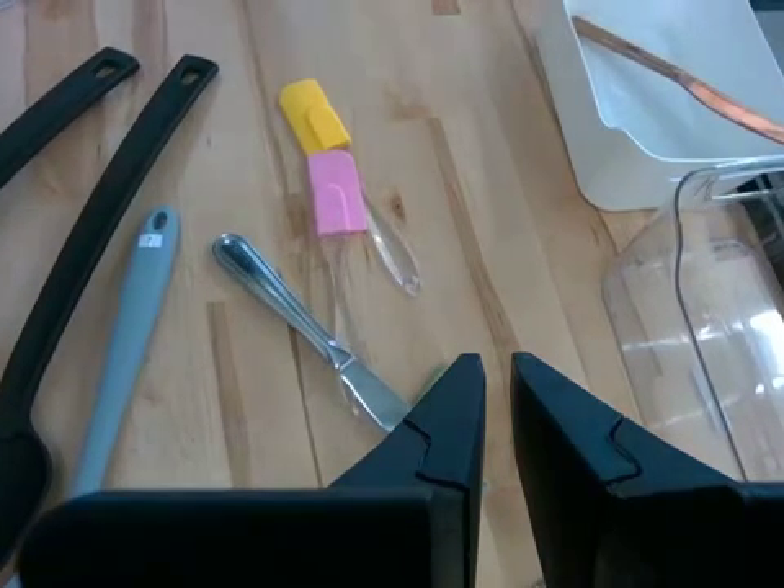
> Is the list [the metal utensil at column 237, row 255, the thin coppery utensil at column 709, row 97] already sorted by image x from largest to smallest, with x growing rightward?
no
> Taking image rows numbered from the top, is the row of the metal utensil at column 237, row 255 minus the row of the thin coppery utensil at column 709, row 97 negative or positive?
positive
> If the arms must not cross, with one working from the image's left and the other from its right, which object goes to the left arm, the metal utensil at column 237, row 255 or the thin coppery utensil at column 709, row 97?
the metal utensil
